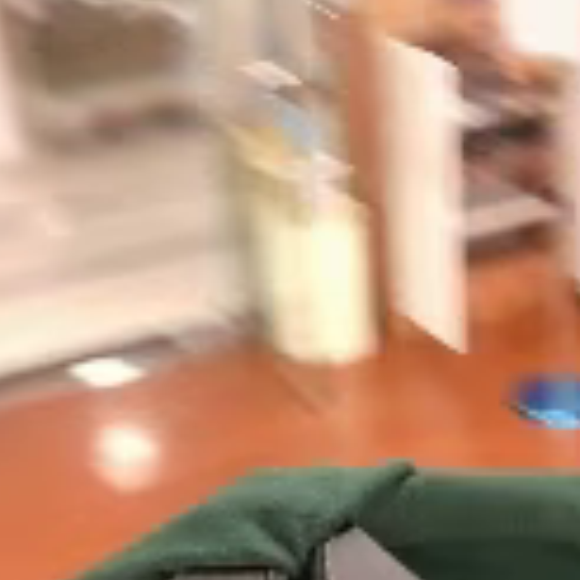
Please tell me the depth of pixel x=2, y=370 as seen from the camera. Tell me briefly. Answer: The z-distance from the camera to pixel x=2, y=370 is 2.67 meters.
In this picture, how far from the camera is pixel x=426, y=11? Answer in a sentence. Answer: The distance between the camera and pixel x=426, y=11 comes out to 2.50 meters.
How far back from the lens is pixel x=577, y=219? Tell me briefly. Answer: Looking through the camera, pixel x=577, y=219 is about 2.81 meters away.
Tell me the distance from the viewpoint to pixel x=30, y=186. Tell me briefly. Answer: Pixel x=30, y=186 appears at a camera distance of 2.56 meters.
